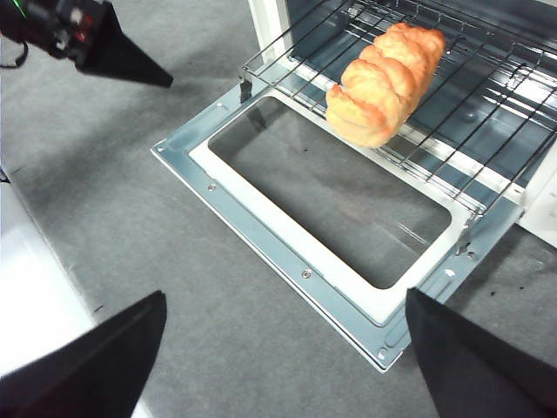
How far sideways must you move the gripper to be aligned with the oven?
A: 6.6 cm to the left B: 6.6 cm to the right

B

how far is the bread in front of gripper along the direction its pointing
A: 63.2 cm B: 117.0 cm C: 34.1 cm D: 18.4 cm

D

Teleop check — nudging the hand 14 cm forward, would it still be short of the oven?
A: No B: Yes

B

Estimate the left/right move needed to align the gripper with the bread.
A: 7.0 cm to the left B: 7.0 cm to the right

B

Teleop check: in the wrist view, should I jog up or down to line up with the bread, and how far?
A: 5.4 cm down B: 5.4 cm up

B

